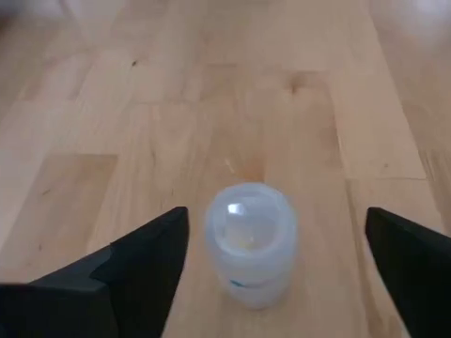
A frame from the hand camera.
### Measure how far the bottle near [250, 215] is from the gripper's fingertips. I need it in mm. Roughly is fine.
My estimate: 14 millimetres.

